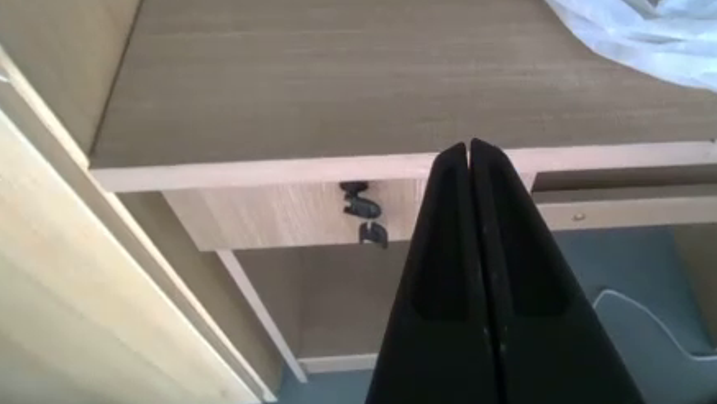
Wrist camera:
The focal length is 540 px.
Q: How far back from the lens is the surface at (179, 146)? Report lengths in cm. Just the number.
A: 38
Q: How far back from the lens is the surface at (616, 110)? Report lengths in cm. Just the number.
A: 38
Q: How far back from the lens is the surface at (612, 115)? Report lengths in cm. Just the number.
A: 38
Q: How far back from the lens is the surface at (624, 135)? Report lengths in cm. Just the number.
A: 36
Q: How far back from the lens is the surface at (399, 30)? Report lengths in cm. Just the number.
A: 43
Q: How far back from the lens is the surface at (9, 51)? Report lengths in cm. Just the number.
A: 29
